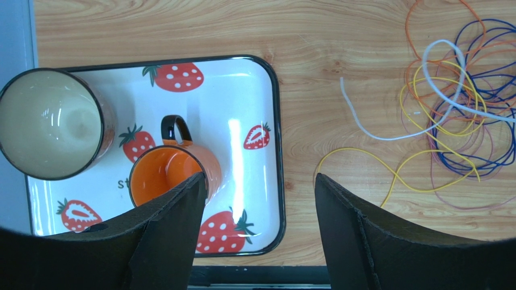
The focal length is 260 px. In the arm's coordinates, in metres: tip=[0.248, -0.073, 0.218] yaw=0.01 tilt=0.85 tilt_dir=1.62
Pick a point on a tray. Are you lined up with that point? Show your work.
Tray: pixel (224, 98)
Where the gripper would land, going straight down: (267, 157)
Error right in the image ≈ -0.058 m
Error up in the image ≈ 0.080 m
Image right, in the arm's axes = (cos(yaw), sin(yaw)) = (cos(0.01), sin(0.01)) = (1.000, 0.010)
Image up, in the arm's axes = (-sin(yaw), cos(yaw)) = (-0.010, 1.000)
Move = error right * image right + error up * image up = -0.058 * (1.000, 0.010) + 0.080 * (-0.010, 1.000) = (-0.059, 0.079) m
New position = tip + move = (0.248, -0.073) + (-0.059, 0.079) = (0.189, 0.006) m
Length of the move = sqrt((-0.059)^2 + 0.079^2) = 0.099 m
Lined up (within 0.02 m)? 0.099 >= 0.02, so no
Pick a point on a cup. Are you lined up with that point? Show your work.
Cup: pixel (58, 121)
Where the gripper would land, going straight down: (267, 157)
Error right in the image ≈ -0.278 m
Error up in the image ≈ 0.045 m
Image right, in the arm's axes = (cos(yaw), sin(yaw)) = (cos(0.01), sin(0.01)) = (1.000, 0.010)
Image up, in the arm's axes = (-sin(yaw), cos(yaw)) = (-0.010, 1.000)
Move = error right * image right + error up * image up = -0.278 * (1.000, 0.010) + 0.045 * (-0.010, 1.000) = (-0.278, 0.042) m
New position = tip + move = (0.248, -0.073) + (-0.278, 0.042) = (-0.030, -0.031) m
Length of the move = sqrt((-0.278)^2 + 0.042^2) = 0.281 m
Lined up (within 0.02 m)? 0.281 >= 0.02, so no
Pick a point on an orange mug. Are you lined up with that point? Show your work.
Orange mug: pixel (174, 160)
Where the gripper would land, going straight down: (267, 157)
Error right in the image ≈ -0.124 m
Error up in the image ≈ -0.006 m
Image right, in the arm's axes = (cos(yaw), sin(yaw)) = (cos(0.01), sin(0.01)) = (1.000, 0.010)
Image up, in the arm's axes = (-sin(yaw), cos(yaw)) = (-0.010, 1.000)
Move = error right * image right + error up * image up = -0.124 * (1.000, 0.010) + (-0.006) * (-0.010, 1.000) = (-0.124, -0.007) m
New position = tip + move = (0.248, -0.073) + (-0.124, -0.007) = (0.124, -0.080) m
Length of the move = sqrt((-0.124)^2 + (-0.007)^2) = 0.124 m
Lined up (within 0.02 m)? 0.124 >= 0.02, so no
